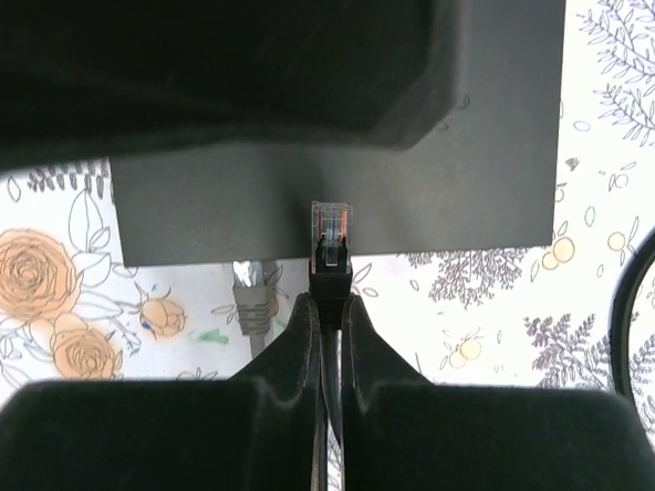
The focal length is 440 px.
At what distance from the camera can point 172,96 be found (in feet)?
0.137

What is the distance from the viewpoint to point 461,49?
0.479 feet

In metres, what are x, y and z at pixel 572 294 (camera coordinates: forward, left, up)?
(0.191, -0.110, -0.022)

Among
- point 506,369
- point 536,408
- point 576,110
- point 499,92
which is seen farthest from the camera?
point 506,369

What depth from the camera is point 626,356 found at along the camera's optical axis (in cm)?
19.0

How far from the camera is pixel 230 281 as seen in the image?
0.186 metres

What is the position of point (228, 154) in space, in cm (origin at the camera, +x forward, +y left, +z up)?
(15.1, 3.4, 3.1)

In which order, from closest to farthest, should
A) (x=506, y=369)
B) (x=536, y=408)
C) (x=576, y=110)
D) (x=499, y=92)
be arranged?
(x=536, y=408), (x=499, y=92), (x=576, y=110), (x=506, y=369)

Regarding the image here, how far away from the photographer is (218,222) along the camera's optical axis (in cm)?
15.6

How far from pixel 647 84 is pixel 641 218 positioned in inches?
2.20

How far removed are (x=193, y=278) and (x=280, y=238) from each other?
0.168 feet

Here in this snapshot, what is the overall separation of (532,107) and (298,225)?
92 mm

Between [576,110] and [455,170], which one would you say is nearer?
[455,170]

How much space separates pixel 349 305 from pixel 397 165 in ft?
0.182

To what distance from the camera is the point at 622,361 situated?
0.191 m

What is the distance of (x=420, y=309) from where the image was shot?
0.191 m

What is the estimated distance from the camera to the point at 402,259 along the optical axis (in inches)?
7.32

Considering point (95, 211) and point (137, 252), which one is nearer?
point (137, 252)

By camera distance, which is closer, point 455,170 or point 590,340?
point 455,170

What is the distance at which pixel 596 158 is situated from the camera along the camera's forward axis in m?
0.180

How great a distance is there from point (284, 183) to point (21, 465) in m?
0.129

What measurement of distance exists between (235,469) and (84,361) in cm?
18.9

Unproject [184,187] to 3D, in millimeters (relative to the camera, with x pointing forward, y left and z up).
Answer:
(153, 50, 20)
